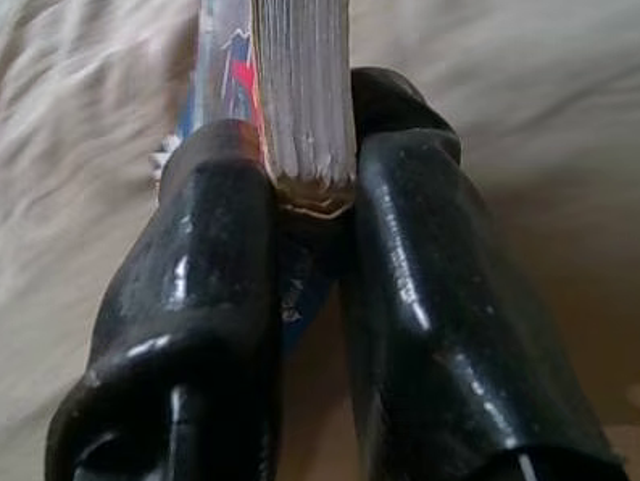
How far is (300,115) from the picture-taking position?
0.071m

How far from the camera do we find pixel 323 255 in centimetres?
7.6

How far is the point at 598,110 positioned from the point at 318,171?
0.157m

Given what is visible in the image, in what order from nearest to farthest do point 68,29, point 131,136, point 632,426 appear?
point 632,426, point 131,136, point 68,29

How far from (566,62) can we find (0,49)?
357 millimetres

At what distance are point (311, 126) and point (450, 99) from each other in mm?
166

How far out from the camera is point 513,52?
216 millimetres

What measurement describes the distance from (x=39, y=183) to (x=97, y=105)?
59 millimetres

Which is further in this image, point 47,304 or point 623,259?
point 47,304

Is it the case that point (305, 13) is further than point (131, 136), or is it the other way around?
point (131, 136)

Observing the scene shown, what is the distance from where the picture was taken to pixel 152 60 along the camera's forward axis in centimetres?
32.0

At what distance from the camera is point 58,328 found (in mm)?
328

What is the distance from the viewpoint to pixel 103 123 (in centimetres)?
33.4

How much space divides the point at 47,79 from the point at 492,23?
0.877 ft

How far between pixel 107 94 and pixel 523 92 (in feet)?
0.725

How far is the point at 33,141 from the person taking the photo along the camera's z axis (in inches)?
14.50

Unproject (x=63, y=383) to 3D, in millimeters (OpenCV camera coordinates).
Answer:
(-128, 71, 318)

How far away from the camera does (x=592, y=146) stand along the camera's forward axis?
0.199 m

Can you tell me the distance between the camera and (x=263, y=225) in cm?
6.3

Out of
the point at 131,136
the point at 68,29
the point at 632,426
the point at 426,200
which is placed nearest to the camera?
the point at 426,200

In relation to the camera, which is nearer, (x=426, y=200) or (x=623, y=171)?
(x=426, y=200)

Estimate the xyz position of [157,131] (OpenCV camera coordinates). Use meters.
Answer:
(-0.080, -0.053, 0.311)

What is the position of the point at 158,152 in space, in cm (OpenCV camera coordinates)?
(-7.8, -4.2, 30.7)
